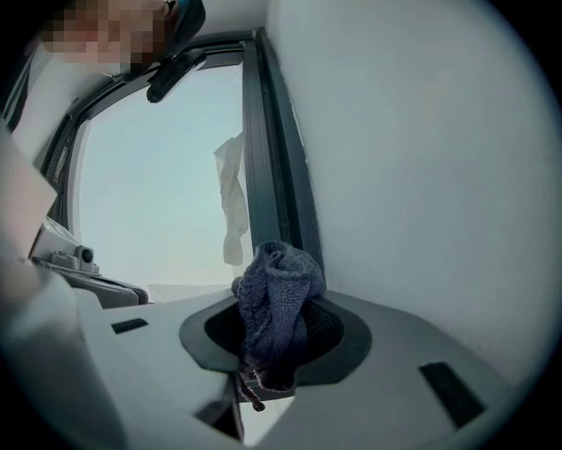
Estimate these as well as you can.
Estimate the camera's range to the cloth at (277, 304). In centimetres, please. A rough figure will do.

It's 7 centimetres away.

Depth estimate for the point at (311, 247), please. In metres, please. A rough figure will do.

Looks like 0.12 metres.

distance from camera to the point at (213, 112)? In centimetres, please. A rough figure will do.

The depth is 28 centimetres.

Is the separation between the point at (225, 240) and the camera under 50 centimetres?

yes

